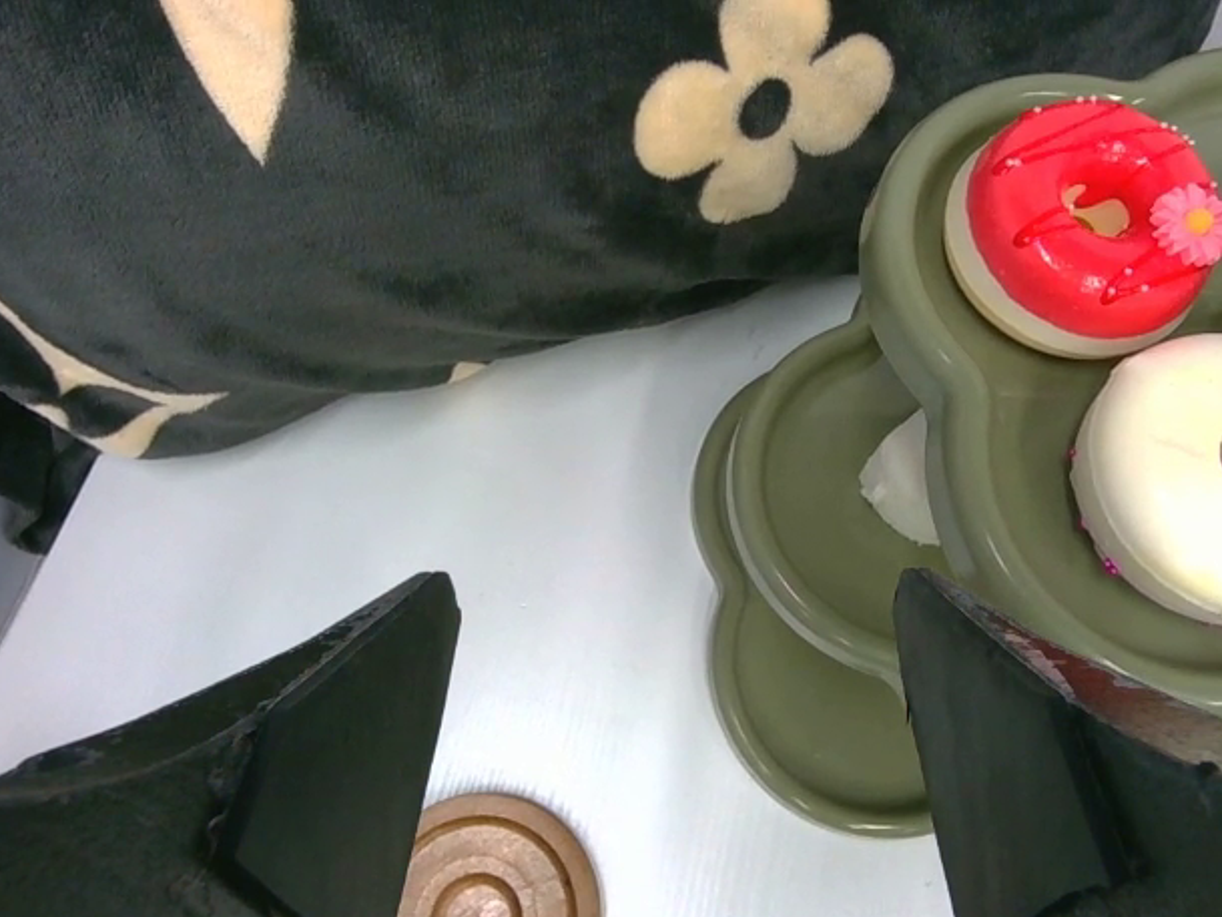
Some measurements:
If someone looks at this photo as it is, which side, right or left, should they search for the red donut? right
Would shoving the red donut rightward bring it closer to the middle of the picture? no
